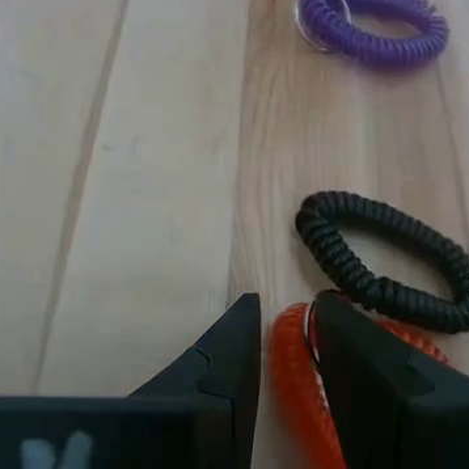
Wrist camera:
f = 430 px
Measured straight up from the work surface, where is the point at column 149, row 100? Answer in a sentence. It's 0 cm up.
